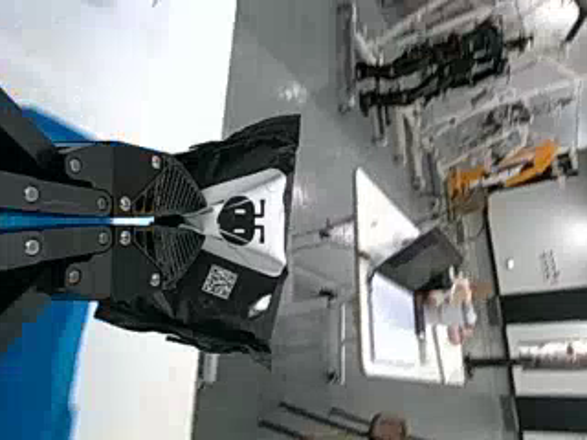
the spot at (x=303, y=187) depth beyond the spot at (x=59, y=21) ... 76.5 inches
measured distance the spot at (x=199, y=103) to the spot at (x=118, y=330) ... 12.5 inches
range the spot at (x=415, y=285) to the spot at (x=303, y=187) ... 46.1 inches
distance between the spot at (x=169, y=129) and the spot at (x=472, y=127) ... 199.4 inches
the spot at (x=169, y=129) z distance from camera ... 20.3 inches
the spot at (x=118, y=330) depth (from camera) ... 16.2 inches
